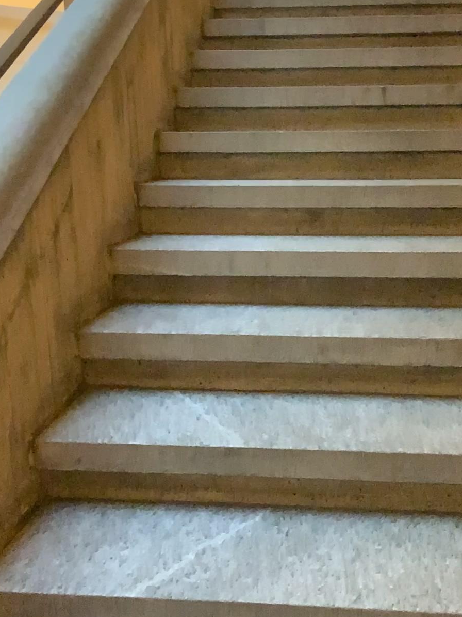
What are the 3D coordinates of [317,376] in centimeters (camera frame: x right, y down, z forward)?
(21, 16, 197)

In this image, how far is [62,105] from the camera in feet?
6.92

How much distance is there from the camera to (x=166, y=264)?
2239 millimetres

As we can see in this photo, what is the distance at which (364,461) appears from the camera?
1628 millimetres

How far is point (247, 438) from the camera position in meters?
1.68

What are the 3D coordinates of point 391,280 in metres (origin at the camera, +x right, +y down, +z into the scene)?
(0.43, -0.08, 2.18)

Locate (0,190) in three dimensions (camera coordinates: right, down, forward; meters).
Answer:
(-0.48, -0.25, 1.78)

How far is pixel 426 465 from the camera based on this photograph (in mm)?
1613

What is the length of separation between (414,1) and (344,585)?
317cm

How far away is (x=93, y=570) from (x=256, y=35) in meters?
2.75

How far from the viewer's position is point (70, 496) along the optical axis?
175cm

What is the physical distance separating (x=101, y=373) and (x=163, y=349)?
167mm

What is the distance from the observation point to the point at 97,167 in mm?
2209

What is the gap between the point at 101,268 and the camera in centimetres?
223

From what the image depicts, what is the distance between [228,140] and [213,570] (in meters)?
1.80

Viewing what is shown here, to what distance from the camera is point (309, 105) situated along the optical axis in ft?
10.2
